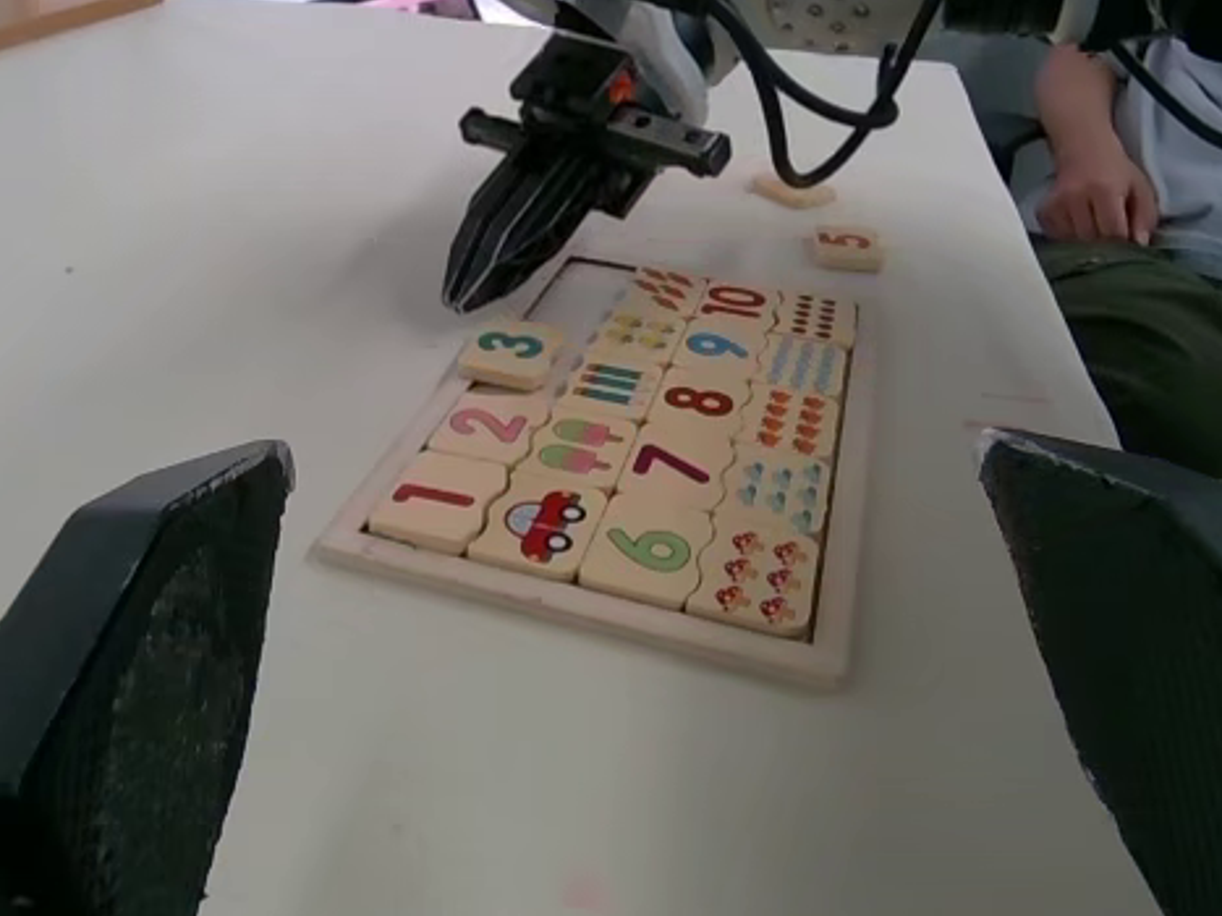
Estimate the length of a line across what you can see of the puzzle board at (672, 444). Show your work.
Actual span ≈ 13.1 cm
Edge pixels: (442, 385), (865, 495)
Span in pixels = √((865 − 442)² + (495 − 385)²) = 437 px
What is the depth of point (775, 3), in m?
0.394
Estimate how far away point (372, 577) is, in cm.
25.3
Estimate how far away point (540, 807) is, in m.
0.198
